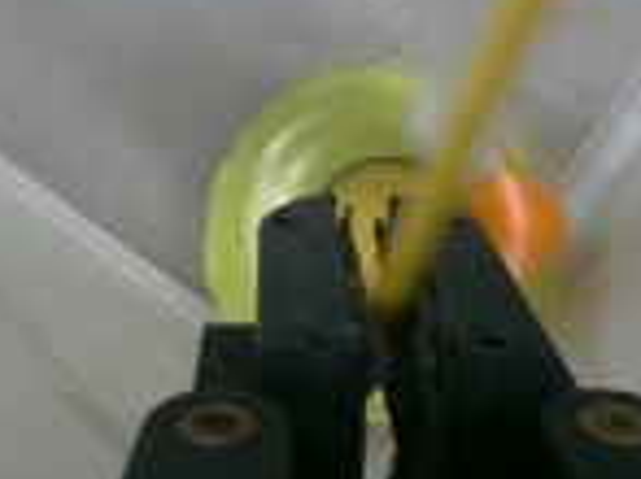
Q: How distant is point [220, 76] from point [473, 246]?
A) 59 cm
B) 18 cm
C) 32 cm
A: B
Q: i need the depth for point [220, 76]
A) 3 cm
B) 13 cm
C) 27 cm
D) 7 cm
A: C
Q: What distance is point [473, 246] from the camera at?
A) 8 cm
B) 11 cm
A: B
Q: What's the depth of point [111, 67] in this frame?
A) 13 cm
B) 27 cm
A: B
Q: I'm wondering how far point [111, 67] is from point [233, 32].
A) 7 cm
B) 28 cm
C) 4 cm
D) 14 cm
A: C
